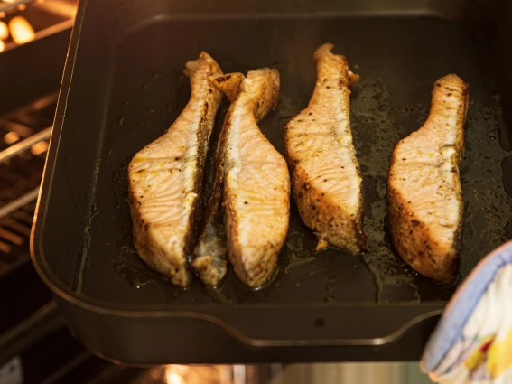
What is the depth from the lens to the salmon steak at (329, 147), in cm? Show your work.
Opposite edges: (322, 44), (329, 245)
Real size across the view ≈ 13.2 cm
Size in the image = √((329 - 322)² + (245 - 44)²) = 201 px
Focal length ≈ 980 px
Depth = focal length × real size / size in the image = 980 × 13.2 / 201 = 64.4 cm
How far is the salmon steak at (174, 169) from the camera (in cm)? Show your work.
Opposite edges: (202, 52), (162, 274)
Real size across the view ≈ 14.3 cm
Size in the image = √((202 - 162)² + (274 - 52)²) = 226 px
Depth = focal length × real size / size in the image = 980 × 14.3 / 226 = 62.0 cm
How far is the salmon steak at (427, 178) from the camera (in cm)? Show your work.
Opposite edges: (445, 75), (436, 281)
Real size across the view ≈ 13.1 cm
Size in the image = √((445 - 436)² + (281 - 75)²) = 206 px
Depth = focal length × real size / size in the image = 980 × 13.1 / 206 = 62.3 cm
